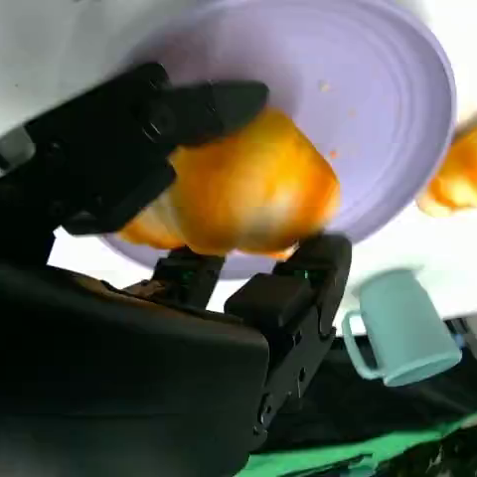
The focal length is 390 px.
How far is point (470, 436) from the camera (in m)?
3.544
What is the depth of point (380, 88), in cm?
19.7
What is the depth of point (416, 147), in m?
0.224
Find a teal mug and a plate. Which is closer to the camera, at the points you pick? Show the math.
Teal mug: pixel (400, 333), depth ≈ 36.3 cm
Plate: pixel (376, 89), depth ≈ 19.6 cm
Comparison: 19.6 < 36.3
Closer: plate
